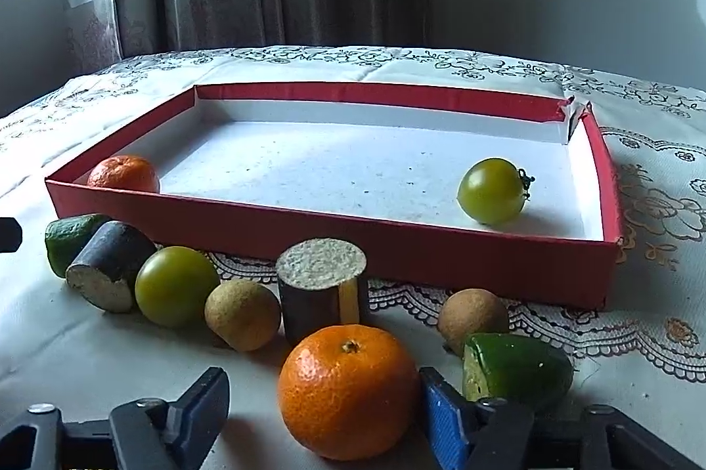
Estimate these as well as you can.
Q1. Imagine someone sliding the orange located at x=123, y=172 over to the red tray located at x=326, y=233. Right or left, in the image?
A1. Right

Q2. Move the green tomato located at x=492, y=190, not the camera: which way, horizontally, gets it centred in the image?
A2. Left

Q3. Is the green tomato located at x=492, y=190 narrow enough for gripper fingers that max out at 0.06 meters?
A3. Yep

